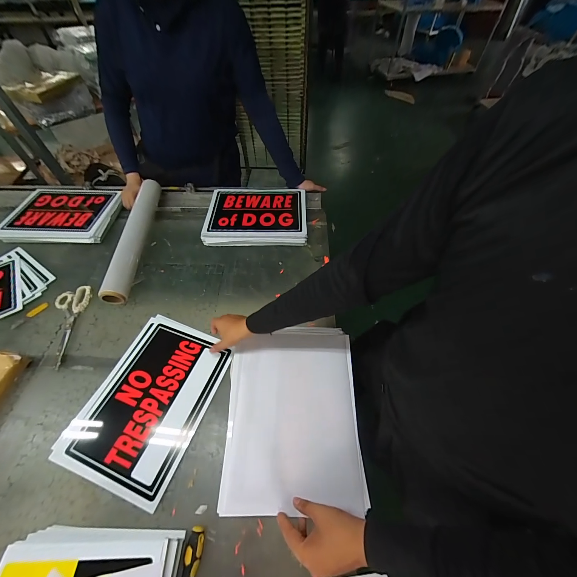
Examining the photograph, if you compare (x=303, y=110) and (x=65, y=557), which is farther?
(x=303, y=110)

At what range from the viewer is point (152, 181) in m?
0.962

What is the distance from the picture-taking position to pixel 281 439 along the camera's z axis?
1.578ft

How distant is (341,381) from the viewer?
1.793 ft

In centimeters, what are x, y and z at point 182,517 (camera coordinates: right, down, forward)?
(-20.0, 43.2, 47.3)

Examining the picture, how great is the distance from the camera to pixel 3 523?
18.66 inches

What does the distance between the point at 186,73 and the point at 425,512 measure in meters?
1.235

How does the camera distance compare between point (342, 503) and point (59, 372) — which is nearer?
point (342, 503)

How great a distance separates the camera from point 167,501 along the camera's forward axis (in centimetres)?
48.8

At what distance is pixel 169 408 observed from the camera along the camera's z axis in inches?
23.05

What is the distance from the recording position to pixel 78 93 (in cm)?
168.5

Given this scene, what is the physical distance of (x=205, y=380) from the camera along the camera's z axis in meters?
0.620

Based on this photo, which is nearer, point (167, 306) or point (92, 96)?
point (167, 306)

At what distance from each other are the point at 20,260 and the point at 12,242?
0.136 metres

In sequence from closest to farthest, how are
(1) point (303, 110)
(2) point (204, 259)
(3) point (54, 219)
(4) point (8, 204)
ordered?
1. (2) point (204, 259)
2. (3) point (54, 219)
3. (4) point (8, 204)
4. (1) point (303, 110)

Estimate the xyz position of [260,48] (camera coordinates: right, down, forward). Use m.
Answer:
(-0.172, -1.449, 1.528)

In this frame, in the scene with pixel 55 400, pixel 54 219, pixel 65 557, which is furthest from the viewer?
pixel 54 219

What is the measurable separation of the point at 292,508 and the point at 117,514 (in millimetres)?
333

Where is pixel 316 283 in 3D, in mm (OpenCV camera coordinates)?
(48, -9, 441)

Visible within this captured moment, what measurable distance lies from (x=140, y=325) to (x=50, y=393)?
24.1 centimetres

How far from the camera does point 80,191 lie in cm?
103.5

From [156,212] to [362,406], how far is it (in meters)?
1.004

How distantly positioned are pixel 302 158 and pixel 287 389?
2.158 meters
